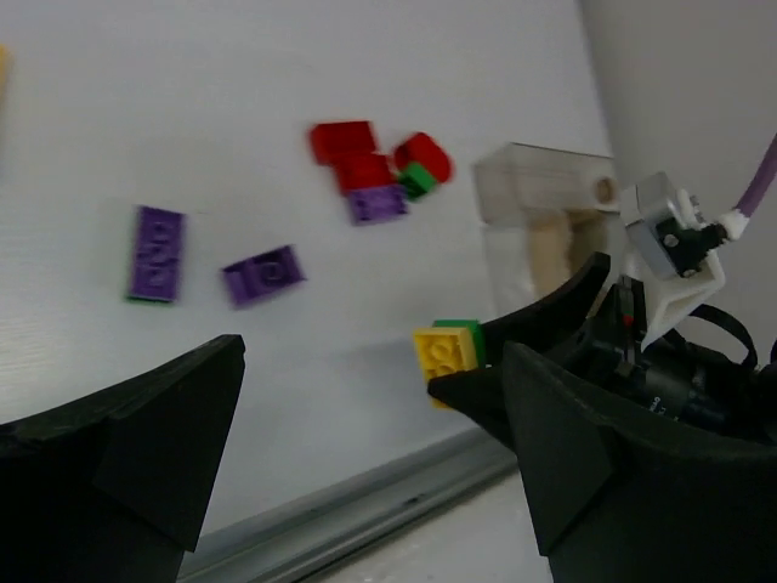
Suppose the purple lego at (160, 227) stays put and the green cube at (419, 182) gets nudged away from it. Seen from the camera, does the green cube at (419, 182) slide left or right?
right
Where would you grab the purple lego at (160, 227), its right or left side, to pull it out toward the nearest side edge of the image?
left
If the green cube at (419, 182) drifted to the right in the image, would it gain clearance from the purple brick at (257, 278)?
yes
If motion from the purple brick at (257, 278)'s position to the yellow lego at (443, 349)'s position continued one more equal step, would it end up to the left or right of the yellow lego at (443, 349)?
right
